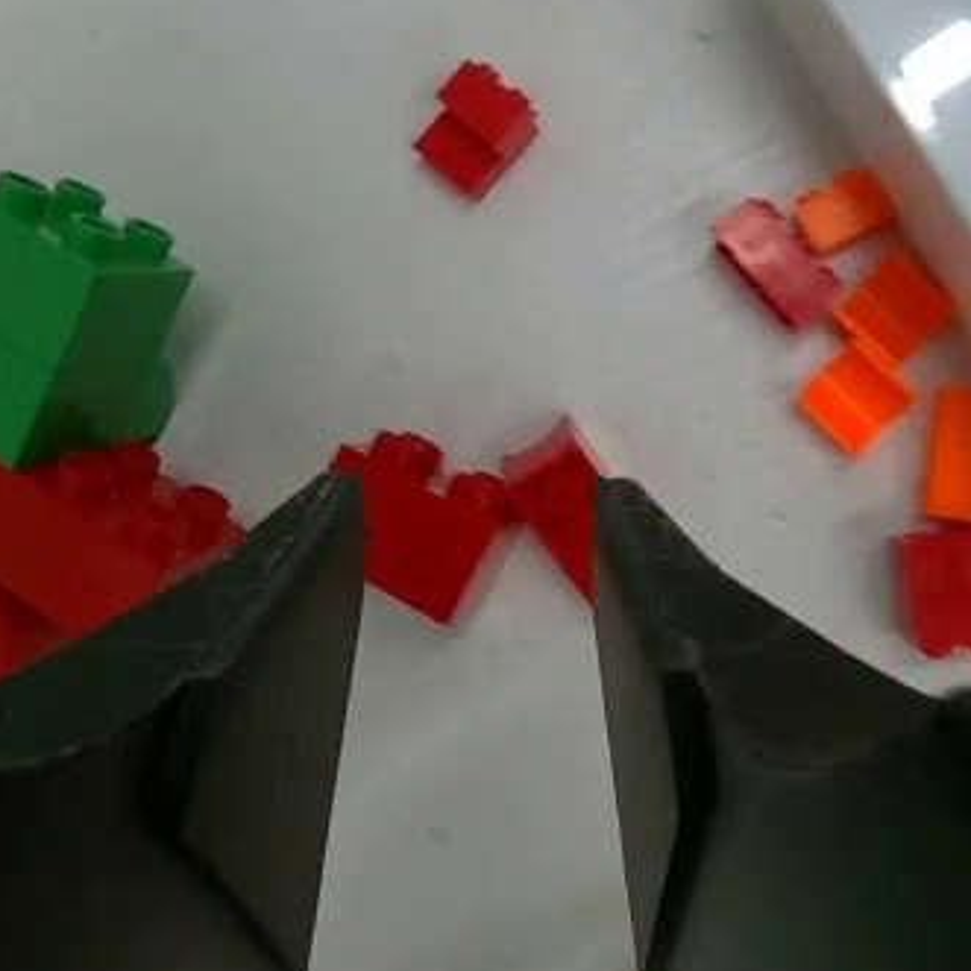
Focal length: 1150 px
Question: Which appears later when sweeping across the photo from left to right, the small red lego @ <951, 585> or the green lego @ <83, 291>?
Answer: the small red lego

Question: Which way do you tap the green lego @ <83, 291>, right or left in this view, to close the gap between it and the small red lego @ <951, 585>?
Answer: right

